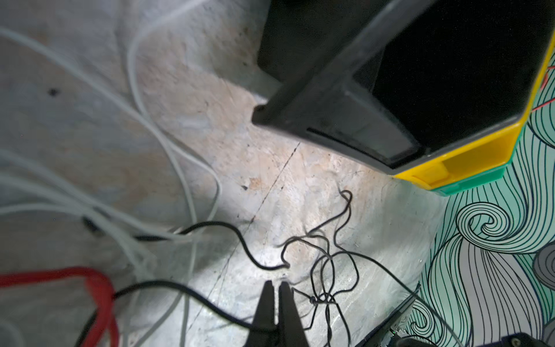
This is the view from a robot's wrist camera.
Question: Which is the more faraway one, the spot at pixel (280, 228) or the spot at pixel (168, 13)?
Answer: the spot at pixel (280, 228)

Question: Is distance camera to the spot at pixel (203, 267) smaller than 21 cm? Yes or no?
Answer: yes

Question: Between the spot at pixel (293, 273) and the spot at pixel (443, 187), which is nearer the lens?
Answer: the spot at pixel (293, 273)

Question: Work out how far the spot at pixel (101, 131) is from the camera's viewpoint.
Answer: 6.0 cm

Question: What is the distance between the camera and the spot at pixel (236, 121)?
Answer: 8.7 cm

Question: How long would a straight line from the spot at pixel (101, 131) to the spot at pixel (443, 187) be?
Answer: 28.4 cm

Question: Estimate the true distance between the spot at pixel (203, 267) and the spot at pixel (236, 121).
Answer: 6.7 cm

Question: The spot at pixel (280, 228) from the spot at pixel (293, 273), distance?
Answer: 4.4 cm

